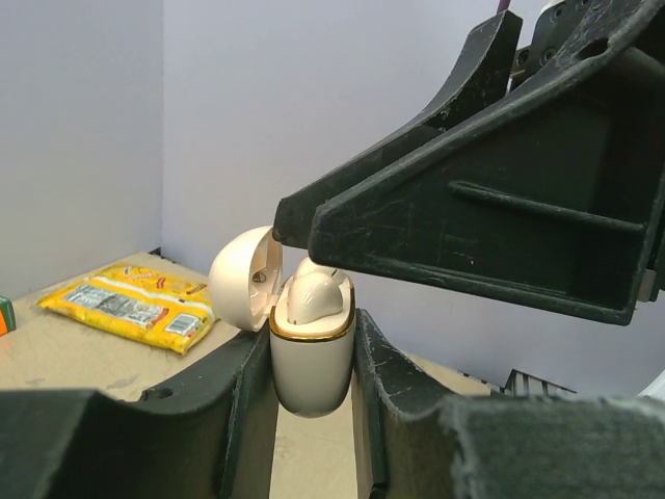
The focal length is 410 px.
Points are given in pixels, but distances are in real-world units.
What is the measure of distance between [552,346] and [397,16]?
546 millimetres

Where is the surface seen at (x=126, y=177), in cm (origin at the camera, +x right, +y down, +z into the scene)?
(-38.7, -13.7, 73.1)

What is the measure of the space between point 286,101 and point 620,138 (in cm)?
62.6

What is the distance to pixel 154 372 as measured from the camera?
1.719 feet

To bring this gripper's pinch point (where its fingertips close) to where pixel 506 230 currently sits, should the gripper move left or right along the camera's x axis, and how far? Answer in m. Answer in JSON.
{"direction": "right", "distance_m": 0.050}

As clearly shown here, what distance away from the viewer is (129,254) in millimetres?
794

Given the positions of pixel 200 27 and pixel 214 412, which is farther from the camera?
pixel 200 27

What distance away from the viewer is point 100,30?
0.607m

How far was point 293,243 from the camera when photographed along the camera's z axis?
12.6 cm

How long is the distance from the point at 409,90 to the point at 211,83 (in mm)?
354

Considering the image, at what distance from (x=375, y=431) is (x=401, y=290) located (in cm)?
64.2

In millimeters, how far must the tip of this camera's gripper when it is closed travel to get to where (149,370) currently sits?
467

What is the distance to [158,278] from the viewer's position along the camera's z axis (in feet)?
2.272

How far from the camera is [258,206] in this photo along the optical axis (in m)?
0.749

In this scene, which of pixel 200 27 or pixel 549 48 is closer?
pixel 549 48

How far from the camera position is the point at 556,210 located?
0.332 feet

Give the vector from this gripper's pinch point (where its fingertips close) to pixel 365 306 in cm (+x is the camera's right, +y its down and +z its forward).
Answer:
(5.5, 7.1, 57.7)

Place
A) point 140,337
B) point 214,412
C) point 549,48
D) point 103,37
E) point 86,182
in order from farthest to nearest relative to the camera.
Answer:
point 86,182 > point 103,37 > point 140,337 > point 549,48 > point 214,412

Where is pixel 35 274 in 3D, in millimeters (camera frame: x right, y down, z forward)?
(-475, 35, 627)

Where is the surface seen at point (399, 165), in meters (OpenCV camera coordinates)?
(0.014, -0.020, 0.092)

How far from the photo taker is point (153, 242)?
2.775 feet

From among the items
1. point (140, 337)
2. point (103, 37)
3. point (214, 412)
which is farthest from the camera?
point (103, 37)

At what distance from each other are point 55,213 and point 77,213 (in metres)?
0.038

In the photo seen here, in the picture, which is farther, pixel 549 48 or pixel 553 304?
pixel 549 48

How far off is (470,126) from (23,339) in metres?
0.647

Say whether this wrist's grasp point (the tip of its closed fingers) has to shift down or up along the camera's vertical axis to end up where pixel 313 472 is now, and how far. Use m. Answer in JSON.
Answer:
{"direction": "down", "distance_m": 0.214}

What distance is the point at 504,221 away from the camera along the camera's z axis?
3.94 inches
